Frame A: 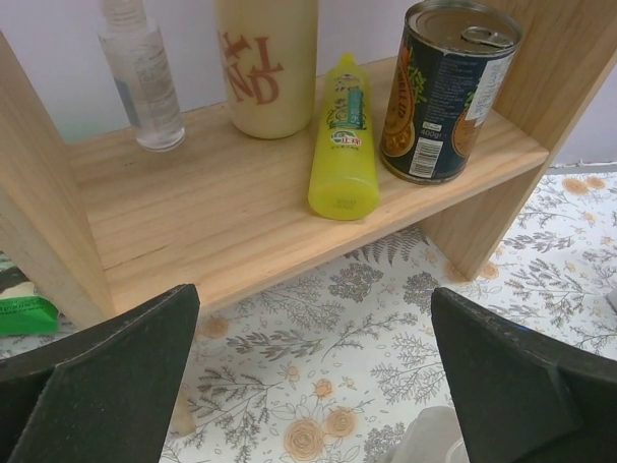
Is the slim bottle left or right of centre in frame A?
left
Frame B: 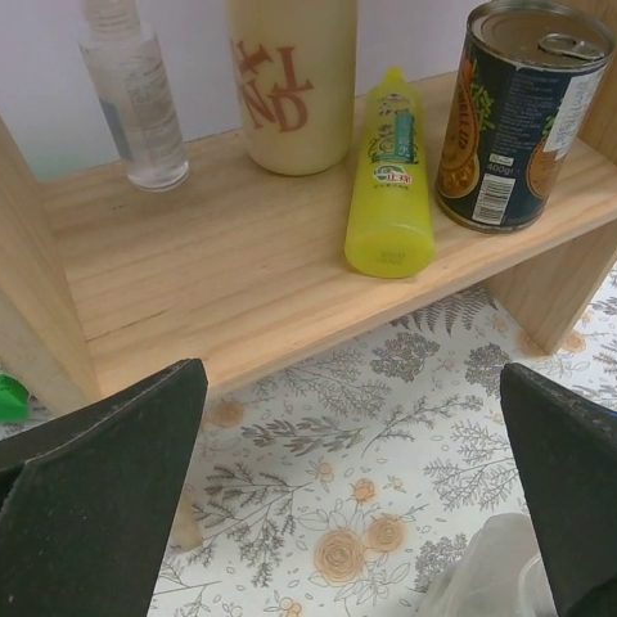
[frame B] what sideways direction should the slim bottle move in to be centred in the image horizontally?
right
